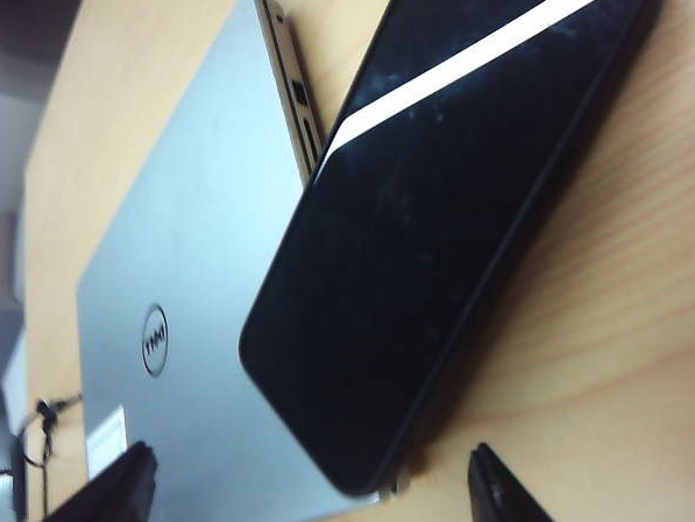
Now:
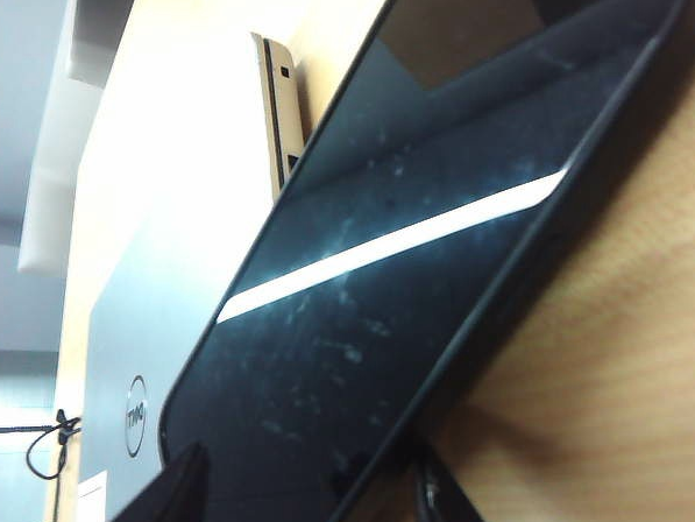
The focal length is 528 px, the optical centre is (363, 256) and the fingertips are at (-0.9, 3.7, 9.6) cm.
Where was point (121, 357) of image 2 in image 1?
[126, 302]
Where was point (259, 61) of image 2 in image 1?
[258, 11]
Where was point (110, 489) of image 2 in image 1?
[129, 419]
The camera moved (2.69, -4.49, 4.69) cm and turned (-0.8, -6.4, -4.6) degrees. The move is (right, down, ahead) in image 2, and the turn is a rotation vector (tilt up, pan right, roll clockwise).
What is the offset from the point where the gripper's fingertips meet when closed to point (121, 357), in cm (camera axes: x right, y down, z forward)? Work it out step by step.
Same point in image 1: (126, 302)
Lens distortion: small
With the camera's turn undone = (126, 302) rotated by (0.8, 6.4, 4.6) degrees = (191, 277)
Parallax in y = 277 − 357 = -80 px
Pixels from centre = 277 − 256 = 21 px
Depth = (focal length × move down − pixels from centre × move ahead) / parallax = (528 × (-4.49) − 21 × 4.69) / (-80) = (-2370.72 − 98.49) / (-80) = -2469.21 / (-80) = 30.9 cm
Right of the camera = (x − centre x) × depth / focal length = (121 − 363) × 30.9 / 528 = -14.2 cm
Down from the camera = (y − centre y) × depth / focal length = (357 − 256) × 30.9 / 528 = 5.9 cm
Offset = (right, down, depth) − fingertips = (-14.2, 5.9, 30.9) − (-0.9, 3.7, 9.6) = (-13.3, 2.2, 21.3) cm
Is that point where the fingertips would close? no
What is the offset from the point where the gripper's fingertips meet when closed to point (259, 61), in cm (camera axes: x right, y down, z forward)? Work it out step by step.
Same point in image 1: (258, 11)
Lens distortion: small
With the camera's turn undone = (258, 11) rotated by (0.8, 6.4, 4.6) degrees = (338, 0)
Parallax in x = 338 − 259 = 79 px
Pixels from centre = 338 − 363 = -25 px
Depth = (focal length × move right − pixels from centre × move ahead) / parallax = (528 × 2.69 − (-25) × 4.69) / 79 = (1420.32 − (-117.25)) / 79 = 1537.57 / 79 = 19.5 cm
Right of the camera = (x − centre x) × depth / focal length = (259 − 363) × 19.5 / 528 = -3.8 cm
Down from the camera = (y − centre y) × depth / focal length = (61 − 256) × 19.5 / 528 = -7.2 cm
Offset = (right, down, depth) − fingertips = (-3.8, -7.2, 19.5) − (-0.9, 3.7, 9.6) = (-2.9, -10.9, 9.9) cm
Is that point where the fingertips would close? no
